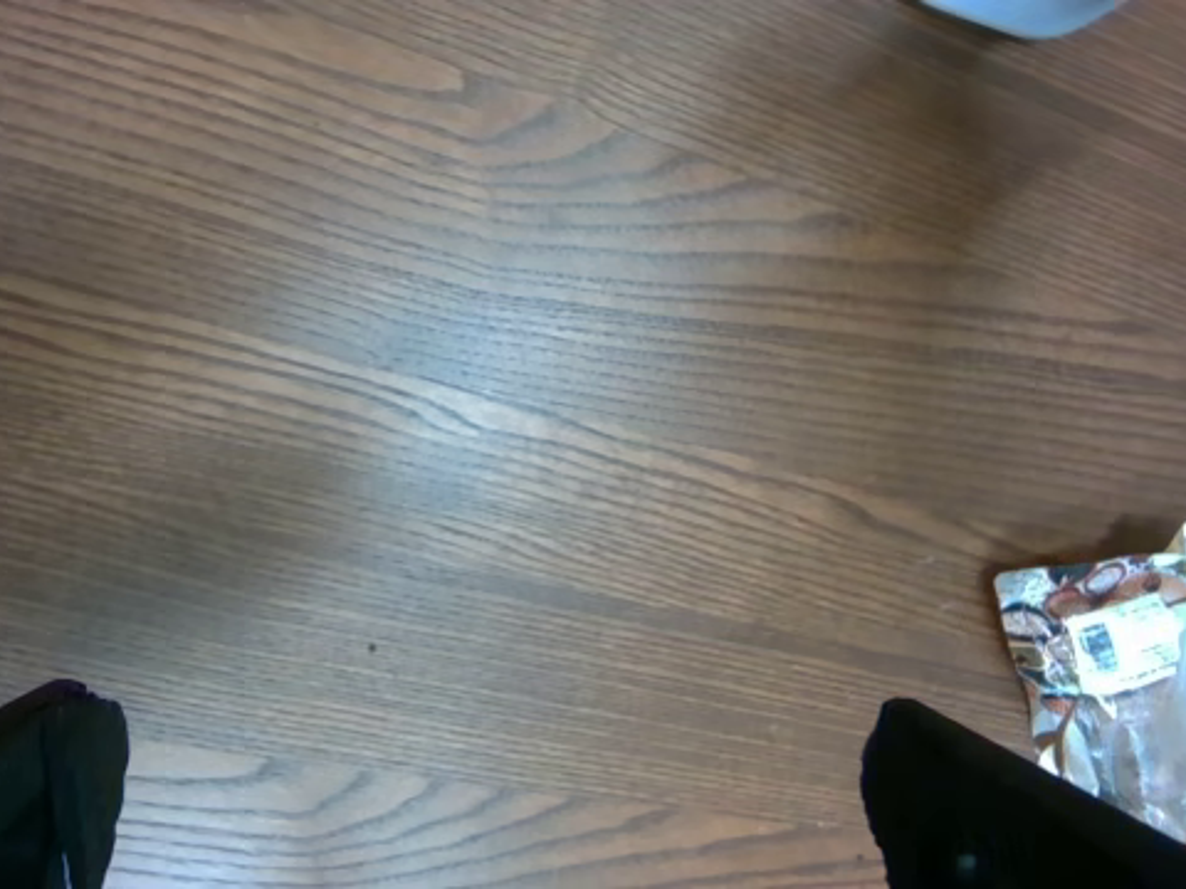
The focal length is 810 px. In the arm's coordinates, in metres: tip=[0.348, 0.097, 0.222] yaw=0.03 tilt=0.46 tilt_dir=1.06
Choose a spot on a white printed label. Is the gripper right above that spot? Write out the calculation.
White printed label: at (1127, 633)
Spot straight below the gripper: (341, 491)
Gap right in the picture ≈ 0.364 m
Gap up in the picture ≈ -0.072 m
Picture right, in the arm's axes = (cos(yaw), sin(yaw)) = (cos(0.03), sin(0.03)) = (1.000, 0.030)
Picture up, in the arm's axes = (-sin(yaw), cos(yaw)) = (-0.030, 1.000)
Move = gap right · picture right + gap up · picture up = 0.364 · (1.000, 0.030) + (-0.072) · (-0.030, 1.000) = (0.366, -0.061) m
Goal = tip + move = (0.348, 0.097) + (0.366, -0.061) = (0.714, 0.036) m
Length of the move = √(0.366² + (-0.061)²) = 0.371 m
Lined up (within 0.02 m)? 0.371 ≥ 0.02, so no
